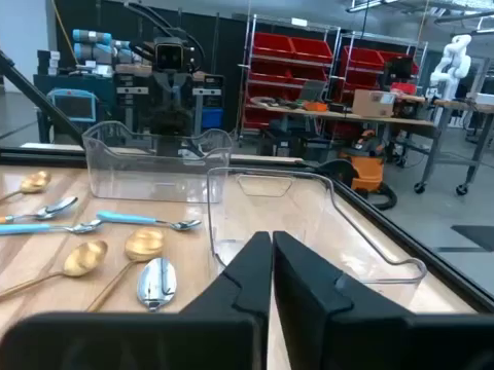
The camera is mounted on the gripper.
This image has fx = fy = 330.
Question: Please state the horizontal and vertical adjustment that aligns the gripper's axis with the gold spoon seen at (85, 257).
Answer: 18.5 centimeters left and 15.4 centimeters down

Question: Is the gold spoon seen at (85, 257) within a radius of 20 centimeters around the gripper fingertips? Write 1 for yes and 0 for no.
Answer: 0

